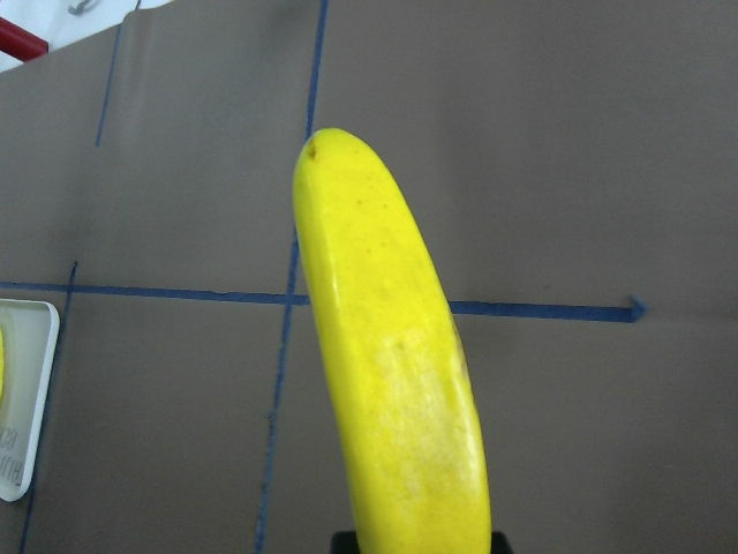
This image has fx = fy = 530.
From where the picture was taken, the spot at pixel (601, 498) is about 13.6 in away.
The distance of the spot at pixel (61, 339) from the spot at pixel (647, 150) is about 28.7 in.
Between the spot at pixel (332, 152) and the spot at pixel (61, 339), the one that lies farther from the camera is the spot at pixel (61, 339).
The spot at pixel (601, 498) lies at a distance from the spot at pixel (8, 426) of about 30.8 in.
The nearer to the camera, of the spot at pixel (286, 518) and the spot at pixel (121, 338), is the spot at pixel (286, 518).
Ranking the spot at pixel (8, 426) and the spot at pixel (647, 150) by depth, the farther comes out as the spot at pixel (8, 426).
